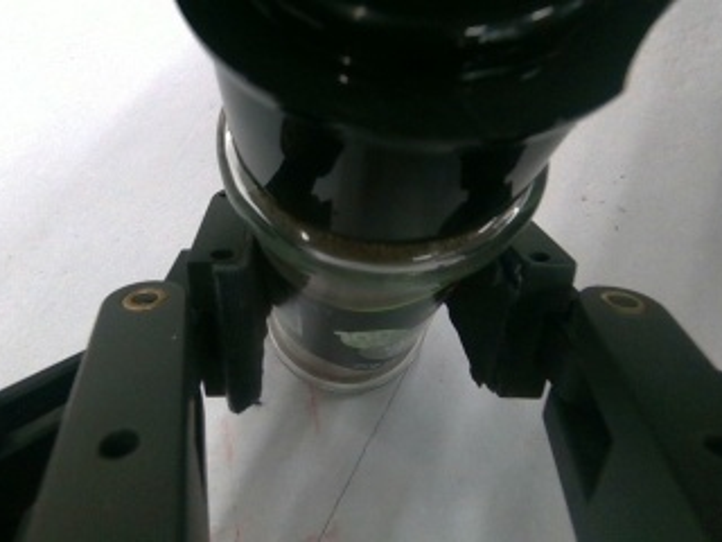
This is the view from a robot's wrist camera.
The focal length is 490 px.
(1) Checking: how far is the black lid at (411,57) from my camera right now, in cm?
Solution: 2.9 cm
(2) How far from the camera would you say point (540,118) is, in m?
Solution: 0.031 m
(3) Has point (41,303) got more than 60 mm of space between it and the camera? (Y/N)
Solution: Y
